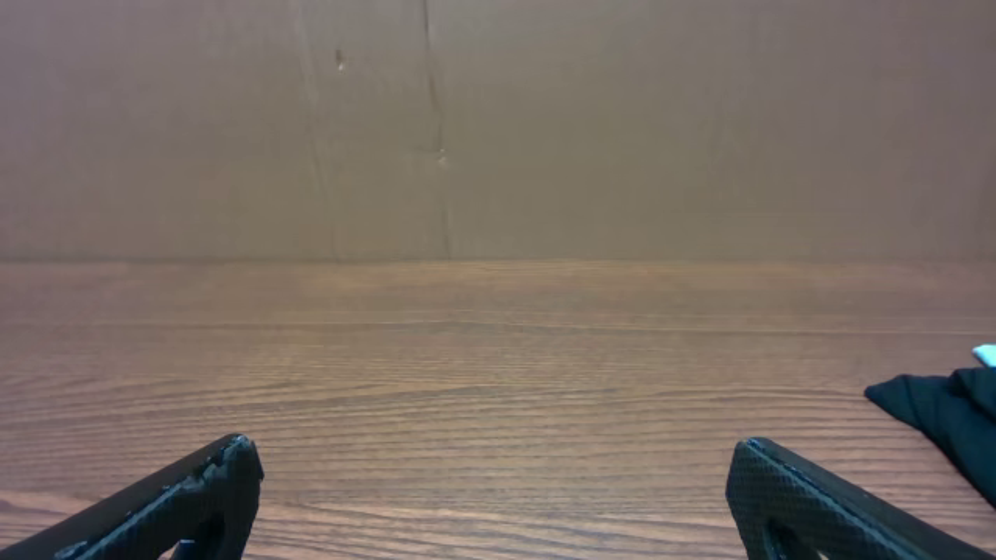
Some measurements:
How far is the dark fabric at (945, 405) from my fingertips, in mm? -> 392 mm
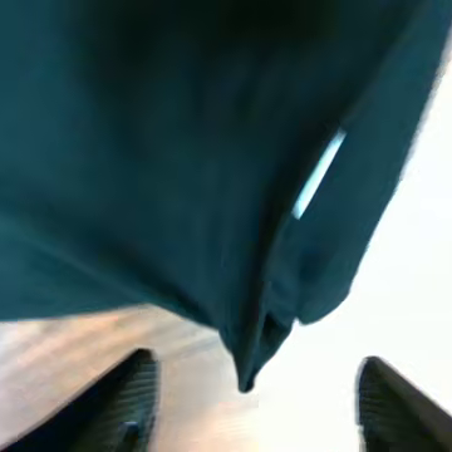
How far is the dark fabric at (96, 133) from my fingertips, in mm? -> 109 mm
